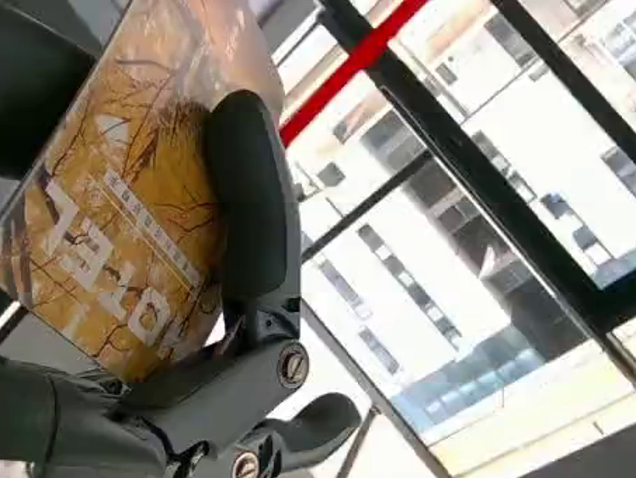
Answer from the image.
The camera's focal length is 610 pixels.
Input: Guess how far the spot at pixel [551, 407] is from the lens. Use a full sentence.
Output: The camera sees the spot at pixel [551, 407] at a depth of 412.1 centimeters.
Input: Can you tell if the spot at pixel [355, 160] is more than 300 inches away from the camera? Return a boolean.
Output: False
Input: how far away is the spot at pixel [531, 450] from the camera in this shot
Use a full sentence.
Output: The spot at pixel [531, 450] is at a depth of 418.3 centimeters.
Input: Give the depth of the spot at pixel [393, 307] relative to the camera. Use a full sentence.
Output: The spot at pixel [393, 307] appears at a camera distance of 436.0 centimeters.
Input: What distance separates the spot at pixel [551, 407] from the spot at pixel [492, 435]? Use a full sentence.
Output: The estimated distance from the spot at pixel [492, 435] to the spot at pixel [551, 407] is 43.4 centimeters.
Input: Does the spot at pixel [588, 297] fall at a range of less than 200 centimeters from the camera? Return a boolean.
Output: False
